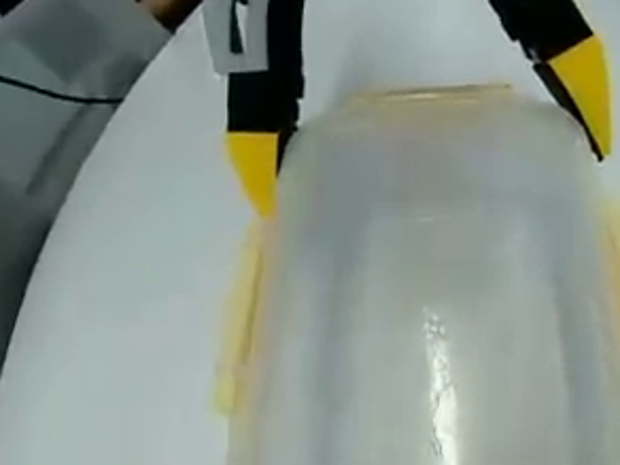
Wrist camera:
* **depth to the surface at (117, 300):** 26 centimetres
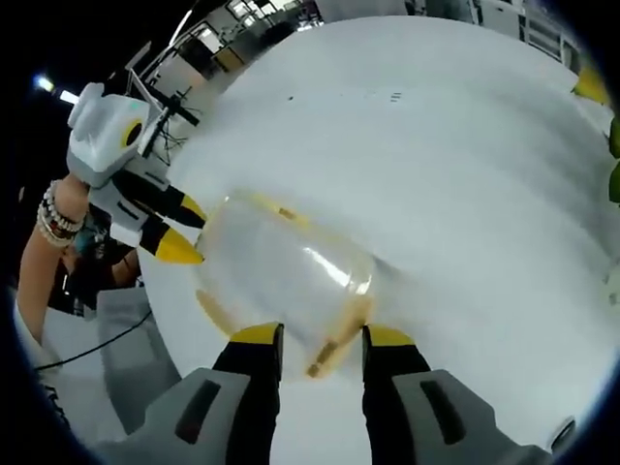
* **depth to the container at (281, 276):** 18 centimetres
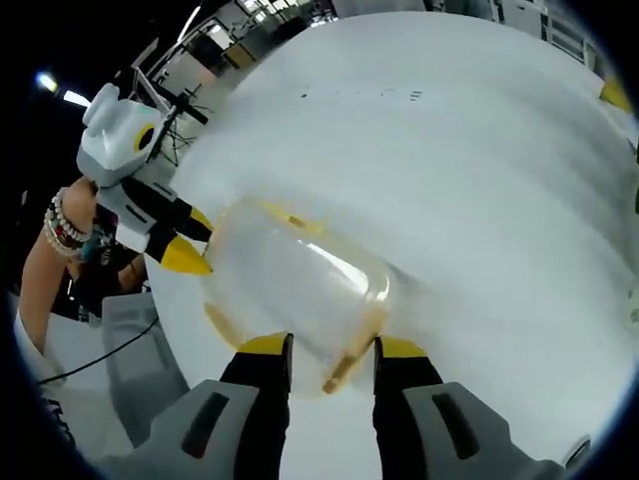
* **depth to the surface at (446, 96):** 20 centimetres
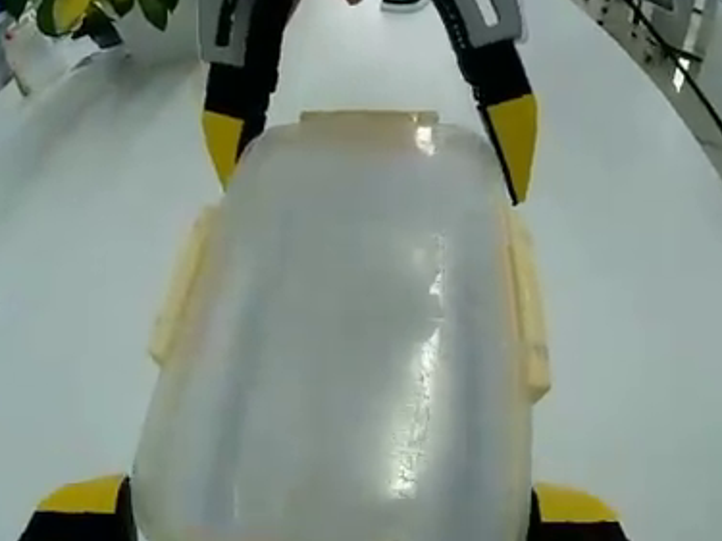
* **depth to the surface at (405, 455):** 9 centimetres
